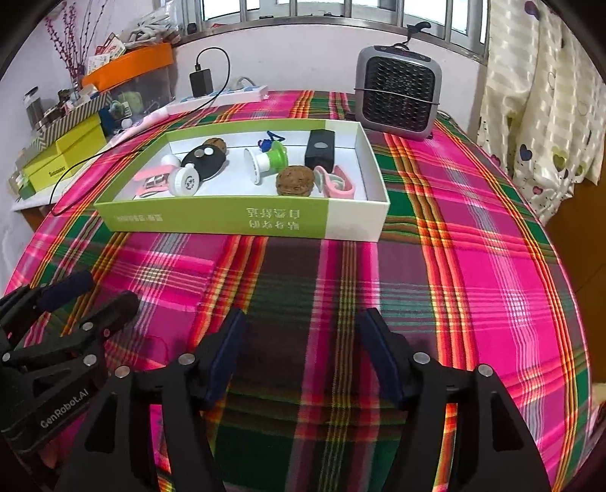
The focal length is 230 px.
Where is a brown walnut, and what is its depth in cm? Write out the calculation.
Pixel: (295, 181)
Endpoints: (276, 180), (314, 181)
Apparent size = sqrt((314 - 276)^2 + (181 - 180)^2) = 38 px
Physical size ≈ 2.9 cm
Distance from the camera = focal length * physical size / apparent size = 230 * 2.9 / 38 = 17.6 cm
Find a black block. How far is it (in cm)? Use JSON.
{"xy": [320, 148], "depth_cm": 19.9}
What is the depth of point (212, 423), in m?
0.09
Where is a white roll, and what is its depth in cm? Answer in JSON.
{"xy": [185, 182], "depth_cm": 17.7}
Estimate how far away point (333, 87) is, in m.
0.51
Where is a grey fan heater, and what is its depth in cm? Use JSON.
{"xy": [398, 93], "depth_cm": 23.1}
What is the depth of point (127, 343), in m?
0.11
